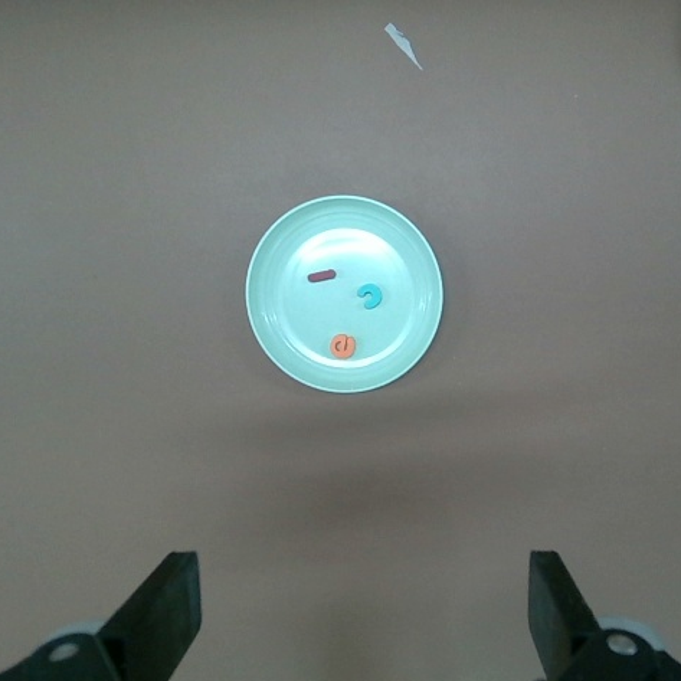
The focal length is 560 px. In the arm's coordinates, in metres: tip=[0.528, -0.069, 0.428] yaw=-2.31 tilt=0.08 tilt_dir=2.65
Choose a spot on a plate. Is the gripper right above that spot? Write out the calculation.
Plate: at (344, 280)
Going straight down, the gripper lands at: (384, 344)
Gap right in the picture ≈ -0.040 m
Gap up in the picture ≈ 0.068 m
Picture right, in the arm's axes = (cos(yaw), sin(yaw)) = (cos(-2.31), sin(-2.31)) = (-0.674, -0.739)
Picture up, in the arm's axes = (-sin(yaw), cos(yaw)) = (0.739, -0.674)
Move = gap right · picture right + gap up · picture up = -0.040 · (-0.674, -0.739) + 0.068 · (0.739, -0.674) = (0.077, -0.016) m
New position = tip + move = (0.528, -0.069) + (0.077, -0.016) = (0.605, -0.085) m
Length of the move = √(0.077² + (-0.016)²) = 0.079 m
Lined up (within 0.02 m)? 0.079 ≥ 0.02, so no
